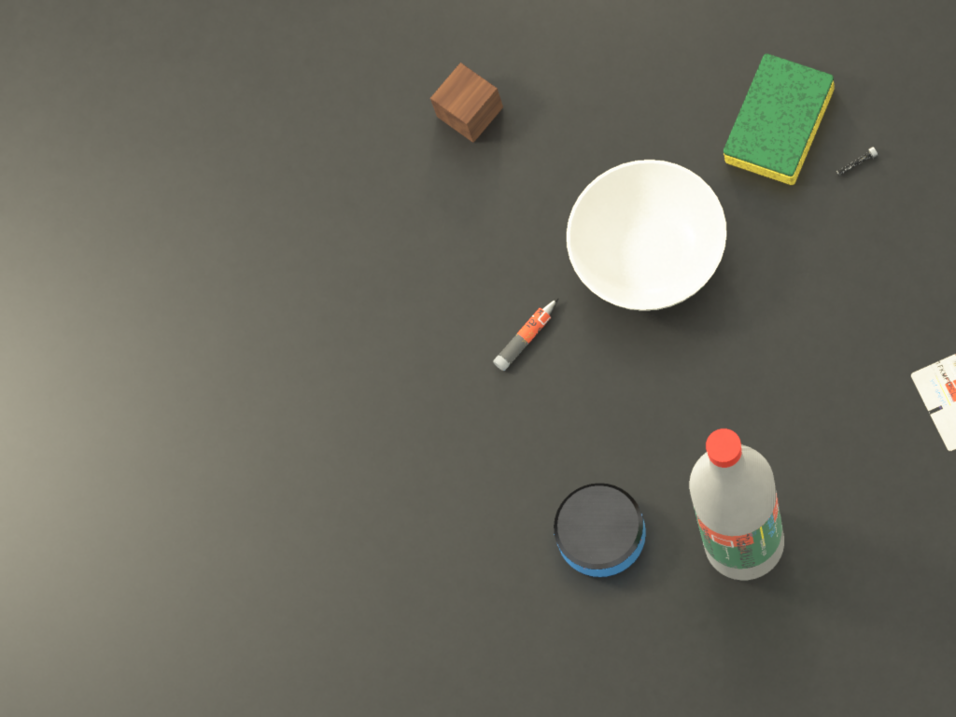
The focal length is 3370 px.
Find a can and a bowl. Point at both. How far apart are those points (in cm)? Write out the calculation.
Can: pixel (599, 529), depth ≈ 318.3 cm
Bowl: pixel (646, 234), depth ≈ 330.8 cm
Offset in the image plane ≈ 28.7 cm
Depth offset = 330.8 - 318.3 = 12.5 cm
Total distance = sqrt(offset in the image plane^2 + depth offset^2) = sqrt(28.7^2 + 12.5^2) = 31.3 cm
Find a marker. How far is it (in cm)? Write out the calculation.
Position in the image: (525, 336)
Edge pixels: (497, 367), (558, 298)
Size in pixels = sqrt((558 - 497)^2 + (367 - 298)^2) = 92 px
Actual size ≈ 9.1 cm
Depth = focal length * actual size / size in pixels = 3370 * 9.1 / 92 = 333.3 cm
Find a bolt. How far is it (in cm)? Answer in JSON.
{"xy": [857, 161], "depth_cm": 329.9}
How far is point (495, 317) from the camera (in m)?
3.305
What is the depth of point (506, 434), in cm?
326.4
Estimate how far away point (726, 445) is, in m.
2.915
